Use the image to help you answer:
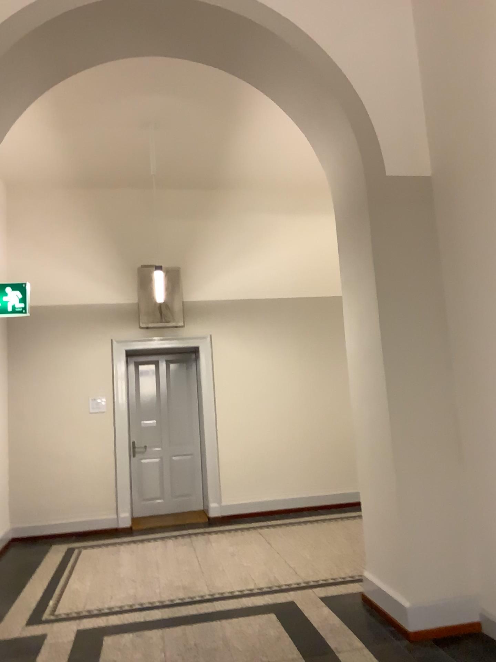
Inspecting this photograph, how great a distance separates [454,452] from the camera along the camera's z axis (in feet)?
12.1

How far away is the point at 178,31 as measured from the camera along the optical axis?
407 cm

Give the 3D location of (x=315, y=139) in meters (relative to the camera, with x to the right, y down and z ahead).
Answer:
(0.52, -1.49, 4.35)

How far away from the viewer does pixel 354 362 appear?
3.97 meters

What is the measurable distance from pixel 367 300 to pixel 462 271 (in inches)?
25.2

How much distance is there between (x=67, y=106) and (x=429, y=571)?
4637mm

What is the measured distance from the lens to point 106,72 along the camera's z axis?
475cm

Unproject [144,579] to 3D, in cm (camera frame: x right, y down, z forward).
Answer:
(-92, 221, 488)

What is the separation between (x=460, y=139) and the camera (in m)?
3.53

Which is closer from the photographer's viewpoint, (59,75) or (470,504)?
(470,504)

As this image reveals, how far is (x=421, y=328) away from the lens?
373cm

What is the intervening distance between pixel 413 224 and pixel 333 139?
0.91m

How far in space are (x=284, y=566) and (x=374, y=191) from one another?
3328mm

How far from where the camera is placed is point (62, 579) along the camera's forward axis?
490 cm

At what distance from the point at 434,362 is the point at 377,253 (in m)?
0.83

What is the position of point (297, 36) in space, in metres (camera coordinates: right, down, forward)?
(0.34, -2.04, 3.87)

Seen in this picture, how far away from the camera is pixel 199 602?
4.33 m

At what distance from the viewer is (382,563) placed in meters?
3.86

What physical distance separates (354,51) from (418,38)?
489mm
